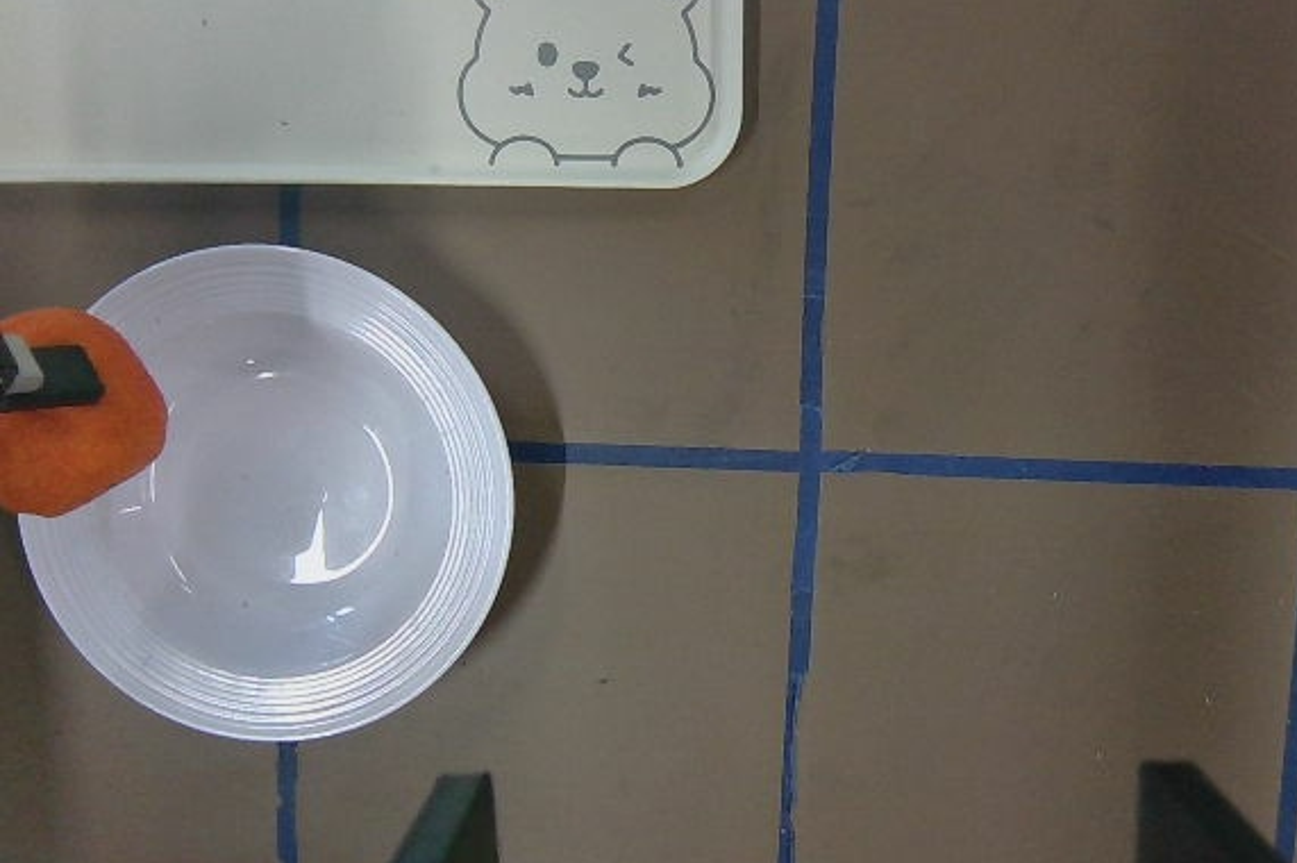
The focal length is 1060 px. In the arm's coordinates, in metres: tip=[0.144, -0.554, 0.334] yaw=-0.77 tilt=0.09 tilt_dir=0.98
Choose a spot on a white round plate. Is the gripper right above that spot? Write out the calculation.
White round plate: at (296, 571)
Where the gripper would land: (771, 517)
Gap right in the picture ≈ -0.224 m
Gap up in the picture ≈ -0.021 m
Picture right, in the arm's axes = (cos(yaw), sin(yaw)) = (cos(-0.77), sin(-0.77)) = (0.718, -0.696)
Picture up, in the arm's axes = (-sin(yaw), cos(yaw)) = (0.696, 0.718)
Move = gap right * picture right + gap up * picture up = -0.224 * (0.718, -0.696) + (-0.021) * (0.696, 0.718) = (-0.175, 0.141) m
New position = tip + move = (0.144, -0.554) + (-0.175, 0.141) = (-0.031, -0.413) m
Length of the move = sqrt((-0.175)^2 + 0.141^2) = 0.225 m
Lined up (within 0.02 m)? 0.225 >= 0.02, so no
